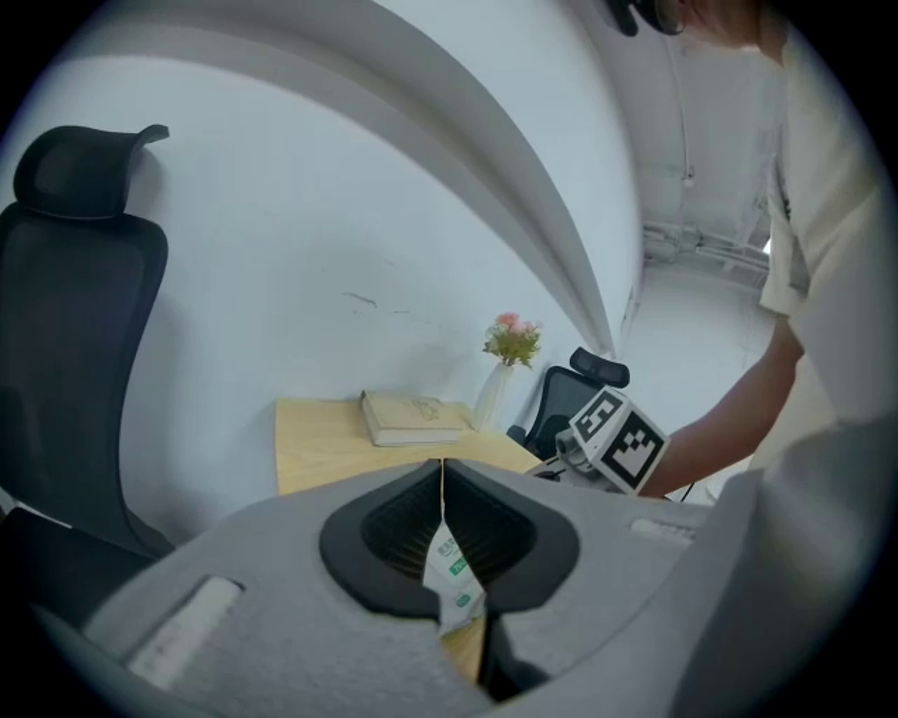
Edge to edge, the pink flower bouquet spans 14.2 centimetres.
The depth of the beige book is 41.9 centimetres.
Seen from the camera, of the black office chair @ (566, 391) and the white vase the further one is the black office chair.
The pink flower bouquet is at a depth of 53.4 centimetres.
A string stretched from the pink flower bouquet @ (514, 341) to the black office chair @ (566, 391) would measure 86.8 centimetres.
